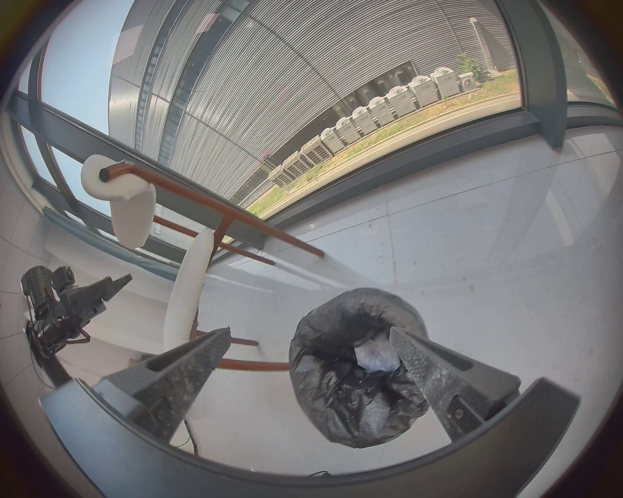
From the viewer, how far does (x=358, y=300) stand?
9.83 inches

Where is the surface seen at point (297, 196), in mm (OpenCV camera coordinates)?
(-65, -272, 831)

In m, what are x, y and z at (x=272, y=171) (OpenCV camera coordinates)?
(-0.174, -0.354, 0.715)

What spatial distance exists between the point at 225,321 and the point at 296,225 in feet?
2.828

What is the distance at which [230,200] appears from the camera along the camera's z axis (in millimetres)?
912

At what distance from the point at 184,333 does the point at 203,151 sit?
0.733 meters

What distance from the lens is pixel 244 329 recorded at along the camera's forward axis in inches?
34.73

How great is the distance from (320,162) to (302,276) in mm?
480

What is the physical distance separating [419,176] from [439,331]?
0.485 m

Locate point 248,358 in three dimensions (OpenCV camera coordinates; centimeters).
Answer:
(-32.5, 56.6, 76.5)

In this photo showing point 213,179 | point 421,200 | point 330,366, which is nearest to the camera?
point 330,366

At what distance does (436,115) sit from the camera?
37.0 centimetres

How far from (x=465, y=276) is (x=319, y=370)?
395mm

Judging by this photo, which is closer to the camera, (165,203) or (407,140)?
(407,140)

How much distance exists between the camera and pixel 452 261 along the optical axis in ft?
1.158

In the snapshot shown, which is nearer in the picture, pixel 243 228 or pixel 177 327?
pixel 177 327

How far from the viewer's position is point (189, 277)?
12.78 inches

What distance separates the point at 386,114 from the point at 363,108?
0.256 feet

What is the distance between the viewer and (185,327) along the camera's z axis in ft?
0.893

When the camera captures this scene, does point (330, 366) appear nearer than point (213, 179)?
Yes

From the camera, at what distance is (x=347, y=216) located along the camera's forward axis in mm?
666

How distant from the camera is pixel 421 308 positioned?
370 millimetres

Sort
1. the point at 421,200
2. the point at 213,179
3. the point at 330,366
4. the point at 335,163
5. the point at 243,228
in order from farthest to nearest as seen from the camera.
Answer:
1. the point at 243,228
2. the point at 213,179
3. the point at 335,163
4. the point at 421,200
5. the point at 330,366
